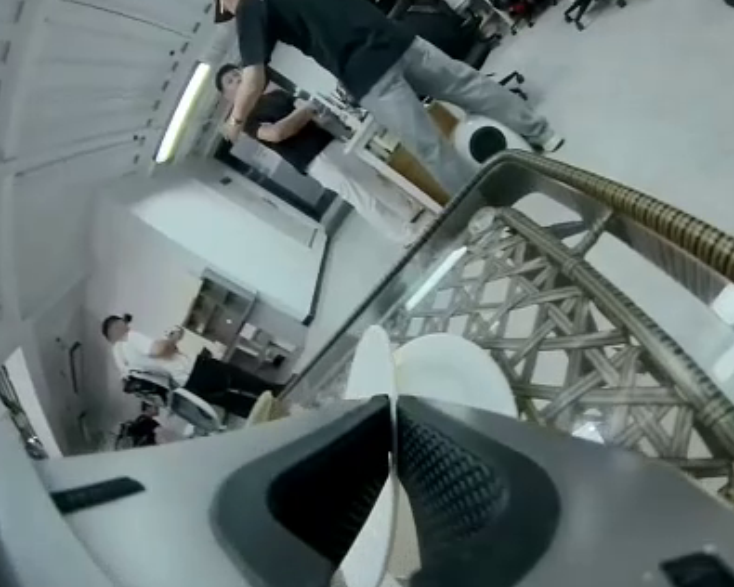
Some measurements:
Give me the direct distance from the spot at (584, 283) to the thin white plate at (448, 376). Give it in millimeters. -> 98 millimeters
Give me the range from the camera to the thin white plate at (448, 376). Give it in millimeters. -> 162 millimeters
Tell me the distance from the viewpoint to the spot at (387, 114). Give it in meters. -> 1.004 meters
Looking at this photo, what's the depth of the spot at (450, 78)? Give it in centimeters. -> 92.1 centimeters
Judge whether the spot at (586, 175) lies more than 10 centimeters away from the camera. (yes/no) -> yes
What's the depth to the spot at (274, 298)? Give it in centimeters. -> 313.1 centimeters
